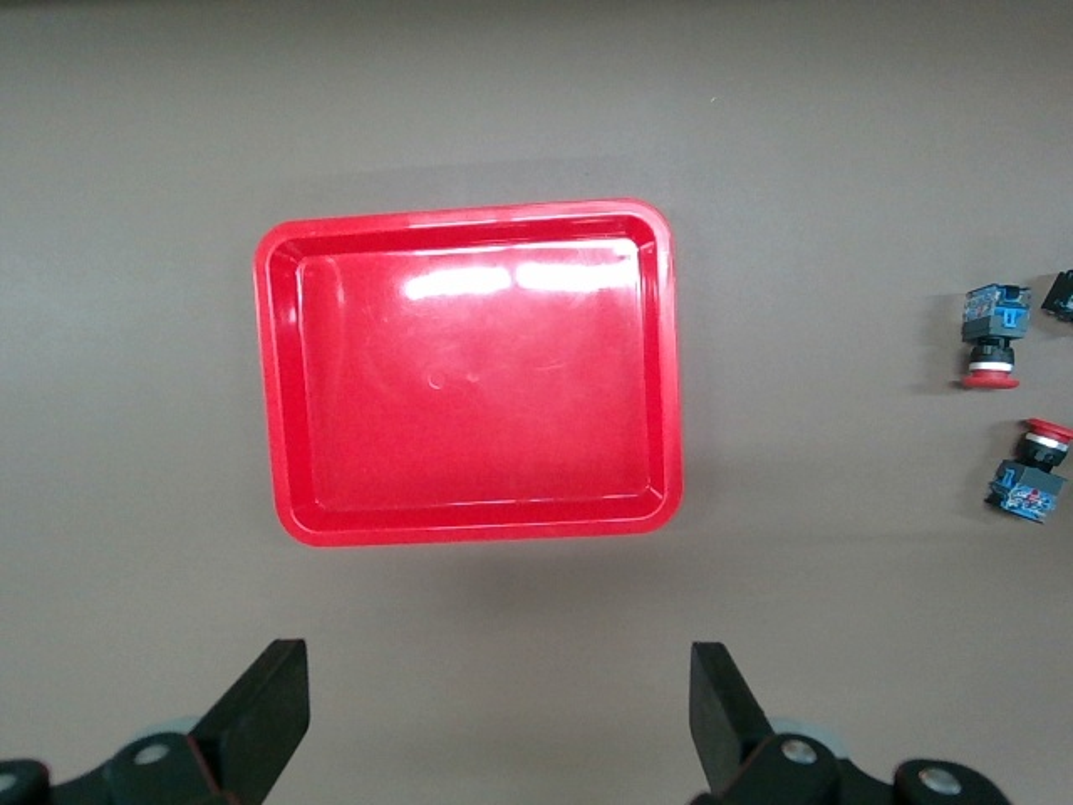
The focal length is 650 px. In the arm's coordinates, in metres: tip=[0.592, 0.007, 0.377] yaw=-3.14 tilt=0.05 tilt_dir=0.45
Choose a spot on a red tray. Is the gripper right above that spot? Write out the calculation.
Red tray: pixel (470, 373)
Spot straight below the gripper: (552, 432)
Offset right in the image ≈ -0.068 m
Offset up in the image ≈ 0.050 m
Image right, in the arm's axes = (cos(yaw), sin(yaw)) = (cos(-3.14), sin(-3.14)) = (-1.000, -0.002)
Image up, in the arm's axes = (-sin(yaw), cos(yaw)) = (0.002, -1.000)
Move = offset right × image right + offset up × image up = -0.068 × (-1.000, -0.002) + 0.050 × (0.002, -1.000) = (0.068, -0.050) m
Goal = tip + move = (0.592, 0.007) + (0.068, -0.050) = (0.660, -0.043) m
Distance to move = √(0.068² + (-0.050)²) = 0.084 m
Lined up (within 0.02 m)? 0.084 ≥ 0.02, so no
